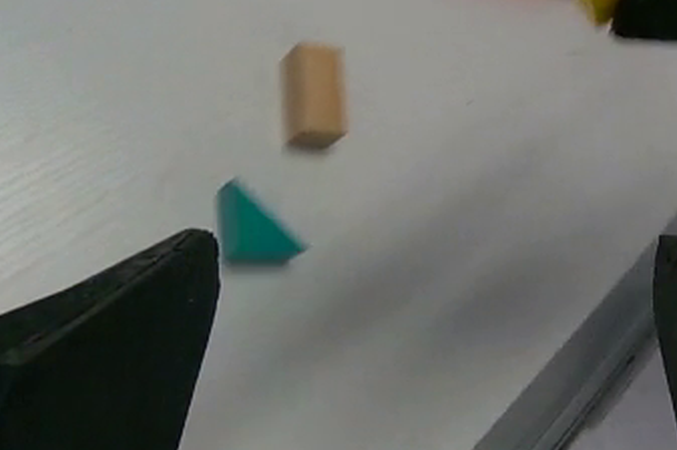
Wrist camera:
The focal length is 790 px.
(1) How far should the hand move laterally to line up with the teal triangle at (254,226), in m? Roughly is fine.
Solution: left: 0.09m
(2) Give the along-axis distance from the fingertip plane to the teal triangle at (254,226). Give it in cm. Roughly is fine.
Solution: 13cm
